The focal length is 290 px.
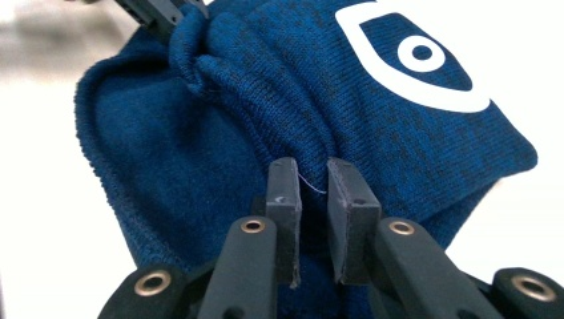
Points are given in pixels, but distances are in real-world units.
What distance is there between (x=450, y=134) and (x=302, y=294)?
8.3cm

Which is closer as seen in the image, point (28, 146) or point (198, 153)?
point (198, 153)

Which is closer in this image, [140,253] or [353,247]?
[353,247]

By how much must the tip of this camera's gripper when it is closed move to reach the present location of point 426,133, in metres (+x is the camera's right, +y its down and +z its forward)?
(0.048, -0.017, 0.000)

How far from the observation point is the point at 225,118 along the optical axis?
5.13 inches

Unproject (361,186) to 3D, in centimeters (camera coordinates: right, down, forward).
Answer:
(2.2, 0.8, 8.0)

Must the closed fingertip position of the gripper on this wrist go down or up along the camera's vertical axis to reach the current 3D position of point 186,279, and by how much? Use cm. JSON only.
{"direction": "down", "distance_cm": 1.8}

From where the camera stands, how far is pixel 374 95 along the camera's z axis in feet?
0.39

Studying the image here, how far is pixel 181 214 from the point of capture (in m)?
0.11

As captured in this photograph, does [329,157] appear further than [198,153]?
No

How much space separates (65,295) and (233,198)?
0.09m

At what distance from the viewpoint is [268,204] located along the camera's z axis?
0.07 meters

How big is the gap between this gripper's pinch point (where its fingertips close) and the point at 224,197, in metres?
0.03

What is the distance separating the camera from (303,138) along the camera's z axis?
0.331ft

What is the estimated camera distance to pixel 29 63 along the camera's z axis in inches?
8.94

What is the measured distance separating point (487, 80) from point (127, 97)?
21.0 centimetres

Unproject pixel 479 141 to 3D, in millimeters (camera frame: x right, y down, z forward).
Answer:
(79, -7, 114)

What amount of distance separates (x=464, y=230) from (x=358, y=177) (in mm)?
81

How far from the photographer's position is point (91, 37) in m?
0.24

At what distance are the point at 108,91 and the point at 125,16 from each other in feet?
0.46

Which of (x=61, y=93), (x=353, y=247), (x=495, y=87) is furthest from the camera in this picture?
(x=61, y=93)

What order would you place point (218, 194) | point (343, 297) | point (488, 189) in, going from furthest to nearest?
point (488, 189)
point (218, 194)
point (343, 297)

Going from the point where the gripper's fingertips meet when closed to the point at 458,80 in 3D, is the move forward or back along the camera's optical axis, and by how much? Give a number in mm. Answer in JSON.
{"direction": "forward", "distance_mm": 26}

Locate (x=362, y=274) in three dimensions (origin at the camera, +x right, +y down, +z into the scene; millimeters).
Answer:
(21, 30, 75)

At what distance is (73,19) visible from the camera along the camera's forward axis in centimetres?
25.5

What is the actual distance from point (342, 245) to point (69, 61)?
0.833ft

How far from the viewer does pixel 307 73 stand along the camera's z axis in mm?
116
